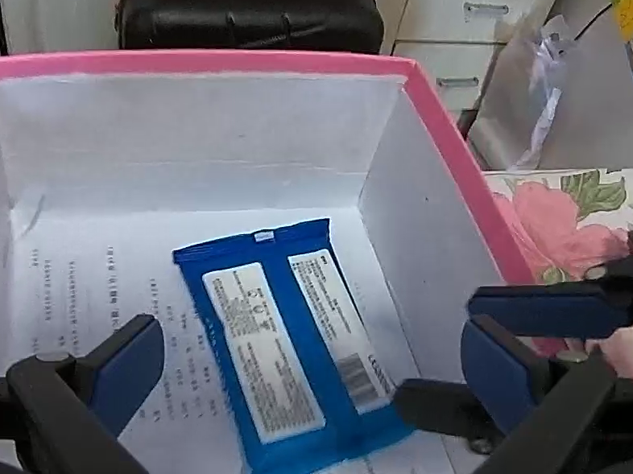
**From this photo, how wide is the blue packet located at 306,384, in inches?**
2.8 inches or so.

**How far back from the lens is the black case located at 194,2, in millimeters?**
Depth: 731 millimeters.

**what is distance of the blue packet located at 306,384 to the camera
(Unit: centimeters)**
It's roughly 25.6 centimeters from the lens.

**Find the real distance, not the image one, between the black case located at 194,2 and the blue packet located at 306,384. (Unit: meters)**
Somewhere around 0.589 meters.

